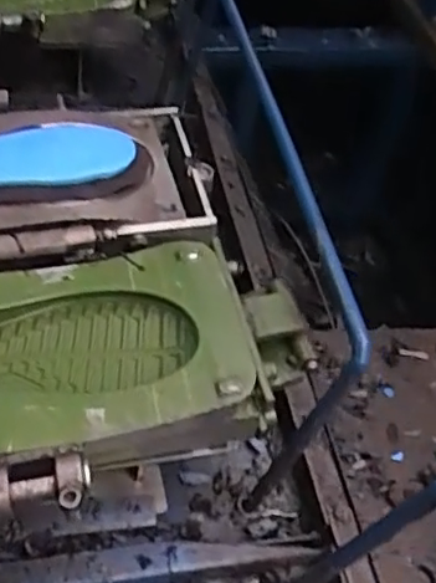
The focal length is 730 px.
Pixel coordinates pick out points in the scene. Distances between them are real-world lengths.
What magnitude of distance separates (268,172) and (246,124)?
0.15m

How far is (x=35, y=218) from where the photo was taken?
65.1cm

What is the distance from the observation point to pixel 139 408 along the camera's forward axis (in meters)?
0.55

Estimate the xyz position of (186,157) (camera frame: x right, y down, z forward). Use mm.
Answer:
(-33, -143, 767)

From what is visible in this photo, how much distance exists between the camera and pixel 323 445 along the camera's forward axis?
2.492ft

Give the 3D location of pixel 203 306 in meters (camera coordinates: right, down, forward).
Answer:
(-0.013, 0.012, 0.608)

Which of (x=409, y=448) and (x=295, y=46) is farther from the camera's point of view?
(x=295, y=46)

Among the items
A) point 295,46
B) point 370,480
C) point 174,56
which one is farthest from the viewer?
point 295,46

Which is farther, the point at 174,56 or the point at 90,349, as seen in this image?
the point at 174,56

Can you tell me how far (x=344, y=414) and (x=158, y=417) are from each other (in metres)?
0.43

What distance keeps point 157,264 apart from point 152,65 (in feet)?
1.84

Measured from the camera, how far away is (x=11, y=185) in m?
0.65

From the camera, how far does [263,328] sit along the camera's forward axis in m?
0.60

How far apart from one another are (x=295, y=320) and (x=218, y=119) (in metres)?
0.51

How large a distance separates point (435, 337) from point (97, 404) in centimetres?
63.4

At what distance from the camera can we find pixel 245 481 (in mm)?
716

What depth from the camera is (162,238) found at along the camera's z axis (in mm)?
669

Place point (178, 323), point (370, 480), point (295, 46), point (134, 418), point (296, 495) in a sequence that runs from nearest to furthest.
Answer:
point (134, 418)
point (178, 323)
point (296, 495)
point (370, 480)
point (295, 46)

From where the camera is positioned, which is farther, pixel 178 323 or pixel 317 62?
pixel 317 62

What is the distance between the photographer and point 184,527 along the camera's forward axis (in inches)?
26.73

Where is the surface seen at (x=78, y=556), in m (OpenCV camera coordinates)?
(-0.117, 0.220, 0.618)

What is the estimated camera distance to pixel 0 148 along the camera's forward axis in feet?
2.25

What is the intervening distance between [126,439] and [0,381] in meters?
0.12
